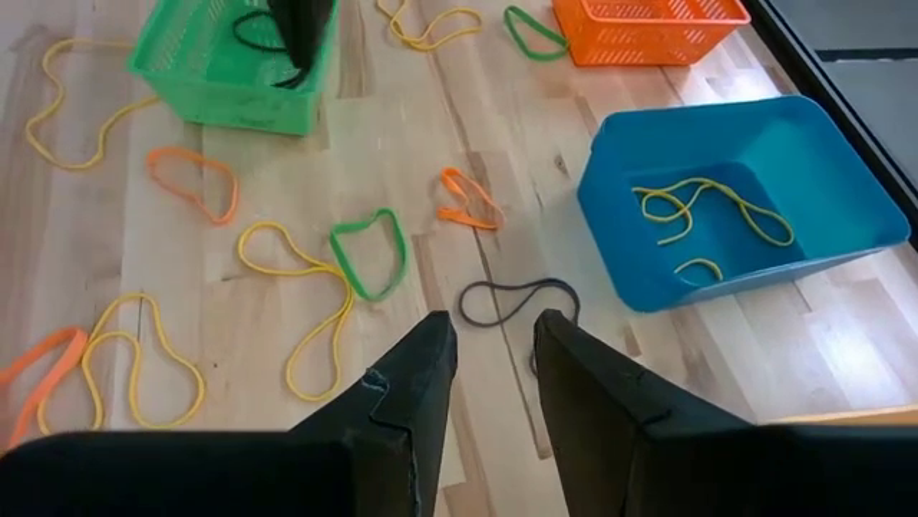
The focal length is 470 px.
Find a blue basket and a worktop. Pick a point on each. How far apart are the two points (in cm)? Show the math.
Blue basket: pixel (803, 150), depth: about 35.0 cm
Worktop: pixel (431, 129), depth: about 36.3 cm
Difference in the image plane: about 28.4 cm
Depth difference = 36.3 - 35.0 = 1.3 cm
Straight-line distance = sqrt(difference in the image plane^2 + depth difference^2) = sqrt(28.4^2 + 1.3^2) = 28.4 cm
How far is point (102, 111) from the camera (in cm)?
32.8
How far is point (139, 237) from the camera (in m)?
0.291
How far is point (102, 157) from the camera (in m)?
0.312
